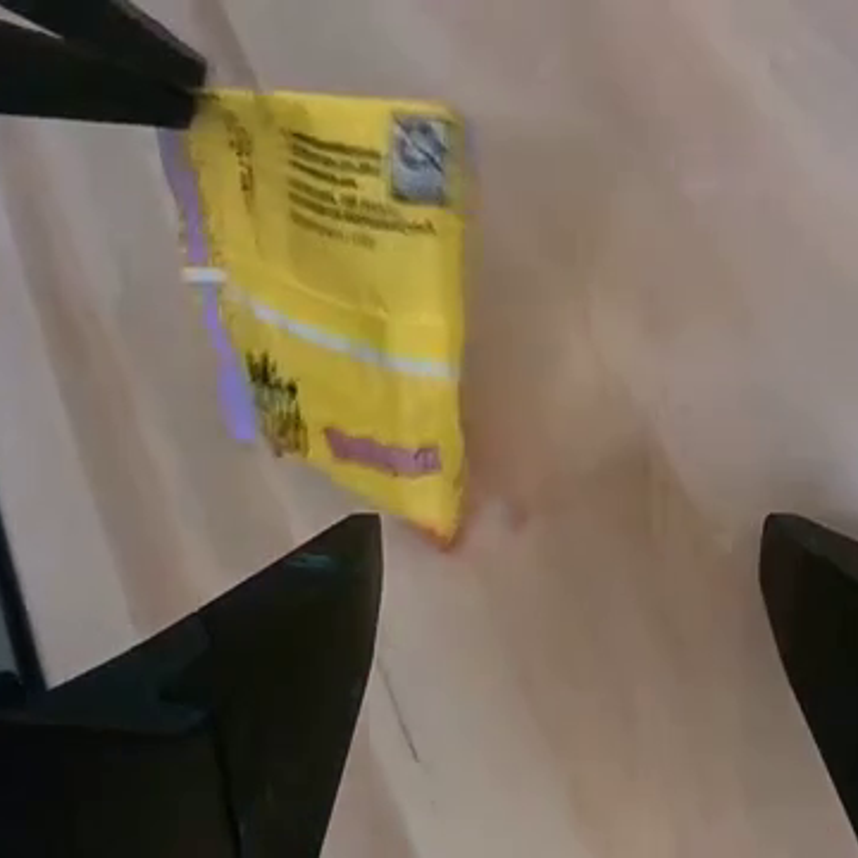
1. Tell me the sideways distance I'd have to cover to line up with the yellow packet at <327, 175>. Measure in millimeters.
40 to the left
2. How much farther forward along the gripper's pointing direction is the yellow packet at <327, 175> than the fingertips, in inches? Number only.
1.2
